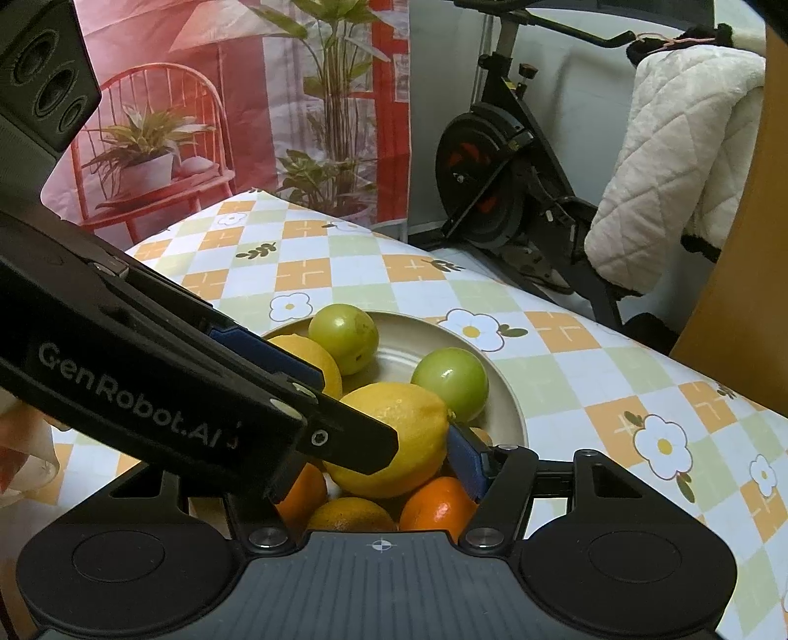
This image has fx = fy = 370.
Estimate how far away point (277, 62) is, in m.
0.672
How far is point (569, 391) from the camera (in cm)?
24.4
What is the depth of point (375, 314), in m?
0.266
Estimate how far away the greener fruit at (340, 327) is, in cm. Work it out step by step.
True size ≈ 4.7 cm
Edges: (323, 308), (370, 362)
Apparent size = √((370 - 323)² + (362 - 308)²) = 72 px
Distance from the camera = focal length · true size / apparent size = 370 · 4.7 / 72 = 24.2 cm
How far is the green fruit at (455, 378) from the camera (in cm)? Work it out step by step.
True size ≈ 4.4 cm
Edges: (427, 355), (485, 404)
Apparent size = √((485 - 427)² + (404 - 355)²) = 76 px
Distance from the camera = focal length · true size / apparent size = 370 · 4.4 / 76 = 21.4 cm
